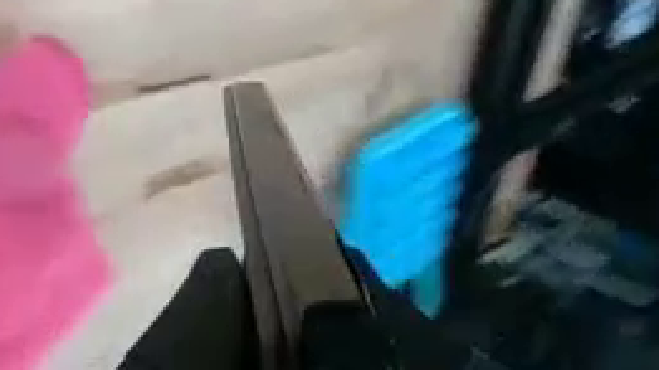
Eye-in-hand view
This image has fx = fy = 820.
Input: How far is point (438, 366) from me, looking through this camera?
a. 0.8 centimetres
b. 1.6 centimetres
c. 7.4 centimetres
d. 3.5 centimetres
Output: c
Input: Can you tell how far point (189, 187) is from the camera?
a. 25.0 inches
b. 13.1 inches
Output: b
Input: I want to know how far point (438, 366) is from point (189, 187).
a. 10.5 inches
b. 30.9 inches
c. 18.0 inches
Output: a
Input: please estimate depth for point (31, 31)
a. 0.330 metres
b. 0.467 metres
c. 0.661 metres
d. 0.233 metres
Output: d
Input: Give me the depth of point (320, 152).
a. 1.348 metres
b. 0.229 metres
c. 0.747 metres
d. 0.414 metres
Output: d
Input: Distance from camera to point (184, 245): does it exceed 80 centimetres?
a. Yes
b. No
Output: b
